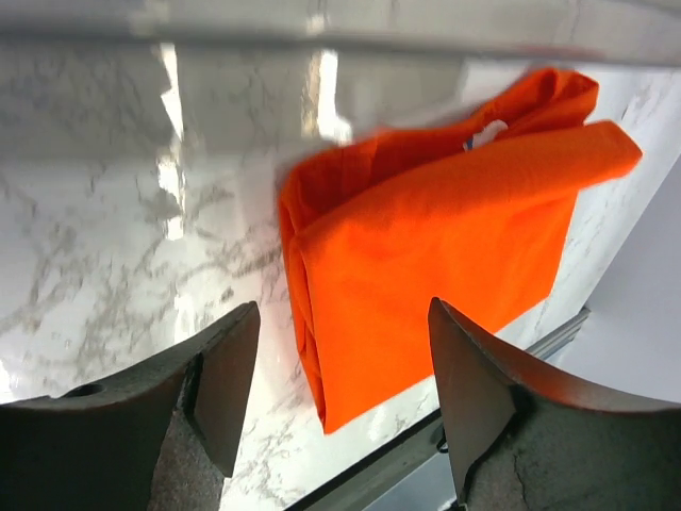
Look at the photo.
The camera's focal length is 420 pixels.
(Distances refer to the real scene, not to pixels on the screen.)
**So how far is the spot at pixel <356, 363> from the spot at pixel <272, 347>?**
4.9 cm

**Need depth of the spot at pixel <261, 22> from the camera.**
13.6 cm

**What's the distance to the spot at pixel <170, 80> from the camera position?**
12.9 cm

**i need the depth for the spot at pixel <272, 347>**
23.7 cm

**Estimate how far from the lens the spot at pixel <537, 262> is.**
32.3 cm

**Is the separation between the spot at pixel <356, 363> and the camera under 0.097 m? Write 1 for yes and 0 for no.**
0

